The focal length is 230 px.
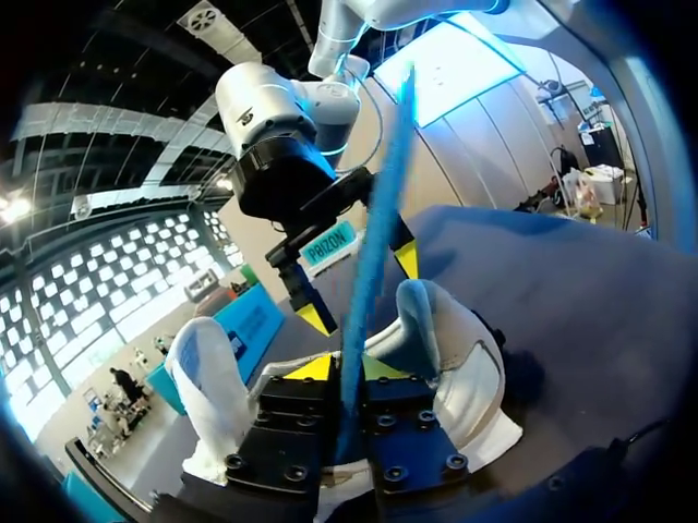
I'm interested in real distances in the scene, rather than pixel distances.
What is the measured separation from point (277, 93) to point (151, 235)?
8.423 meters

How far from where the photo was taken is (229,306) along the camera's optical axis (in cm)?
50.4

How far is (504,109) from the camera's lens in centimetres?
147.0

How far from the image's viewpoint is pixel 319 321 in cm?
20.4

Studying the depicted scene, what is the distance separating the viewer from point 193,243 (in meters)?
6.621

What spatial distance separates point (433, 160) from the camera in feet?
5.809

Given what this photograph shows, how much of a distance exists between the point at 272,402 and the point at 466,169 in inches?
86.88

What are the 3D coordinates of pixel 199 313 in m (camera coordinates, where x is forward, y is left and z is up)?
(2.936, 2.250, -0.704)

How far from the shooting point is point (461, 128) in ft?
5.421

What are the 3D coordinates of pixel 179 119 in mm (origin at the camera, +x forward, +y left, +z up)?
(3610, 4095, 3608)

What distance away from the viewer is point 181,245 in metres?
6.289

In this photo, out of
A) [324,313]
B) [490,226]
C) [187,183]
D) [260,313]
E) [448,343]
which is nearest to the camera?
[448,343]

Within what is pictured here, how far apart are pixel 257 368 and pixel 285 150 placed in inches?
18.04

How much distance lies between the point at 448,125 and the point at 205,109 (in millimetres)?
5711

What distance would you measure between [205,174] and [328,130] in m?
8.601

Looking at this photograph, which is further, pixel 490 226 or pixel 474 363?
pixel 490 226

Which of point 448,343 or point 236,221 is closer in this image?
point 448,343

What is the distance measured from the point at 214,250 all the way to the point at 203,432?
8.258 metres

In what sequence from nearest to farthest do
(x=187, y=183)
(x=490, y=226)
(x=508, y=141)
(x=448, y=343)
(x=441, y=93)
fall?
(x=448, y=343), (x=490, y=226), (x=441, y=93), (x=508, y=141), (x=187, y=183)

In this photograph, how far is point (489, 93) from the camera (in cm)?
143.7

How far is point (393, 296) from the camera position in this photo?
1.278 ft

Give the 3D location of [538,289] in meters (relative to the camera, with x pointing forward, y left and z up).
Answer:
(0.177, -0.198, -0.023)

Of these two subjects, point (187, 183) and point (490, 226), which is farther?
point (187, 183)
